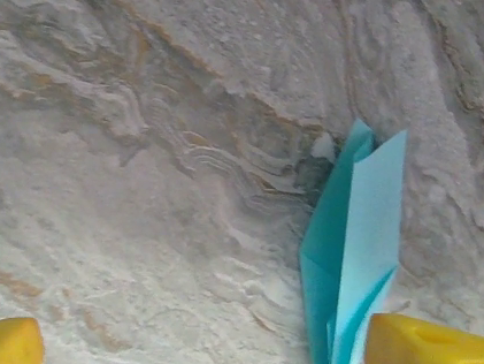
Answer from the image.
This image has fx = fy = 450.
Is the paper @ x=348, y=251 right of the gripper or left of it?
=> right
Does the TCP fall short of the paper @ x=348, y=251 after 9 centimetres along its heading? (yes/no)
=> yes
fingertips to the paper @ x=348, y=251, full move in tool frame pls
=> right 9.0 centimetres, down 9.0 centimetres and forward 15.8 centimetres
